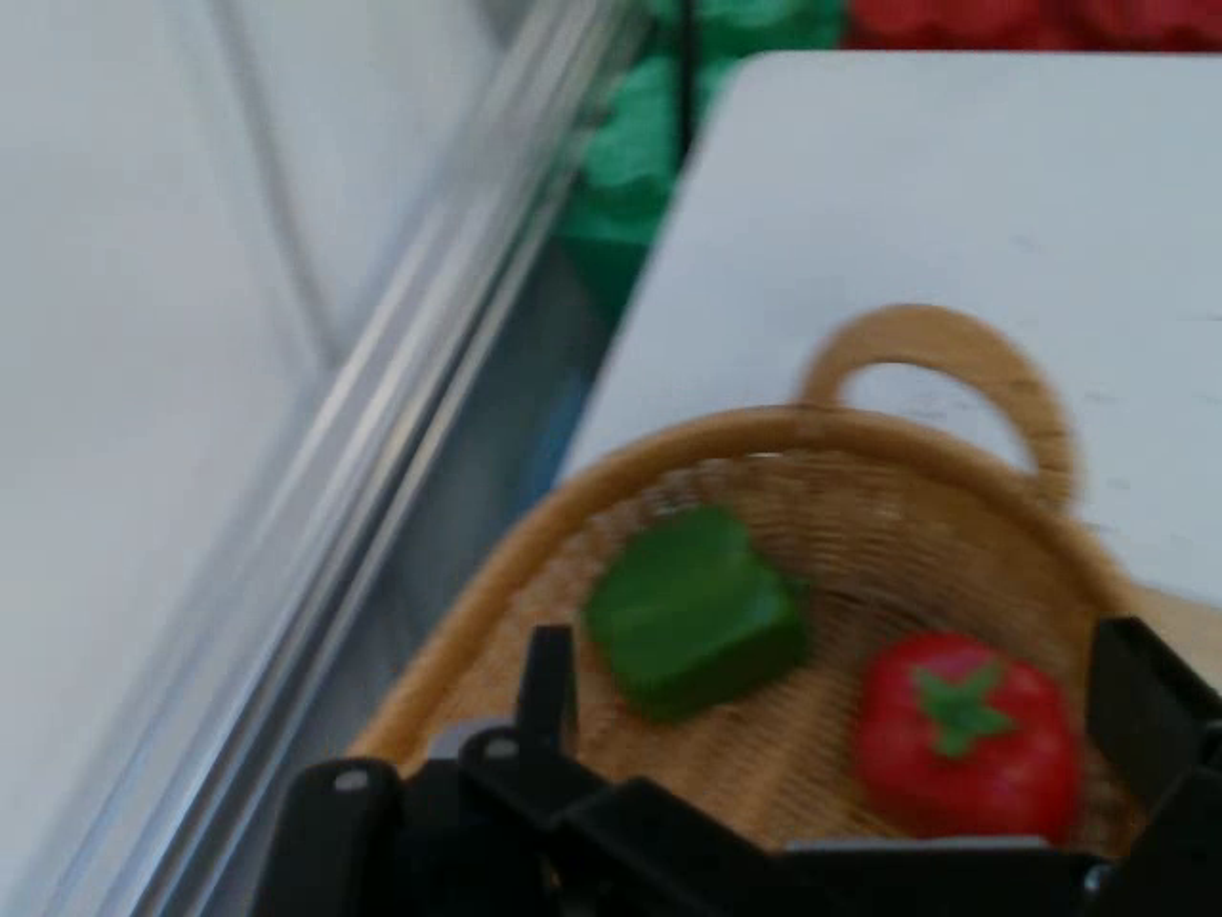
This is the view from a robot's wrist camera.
Direction in the image for moving the basket near (917,488) to the red pepper near (965,734)? Answer up or down. Down.
From what you can see, is the green pepper near (692,612) narrow enough to fit between fingers opened to 17 cm? Reply YES or NO. YES.
right or left: where does the green pepper near (692,612) have to go to get to the basket near (917,488)? Right.
Which horizontal direction should the red pepper near (965,734) be moved so that it is in the centre of the image, not off to one side? Left.
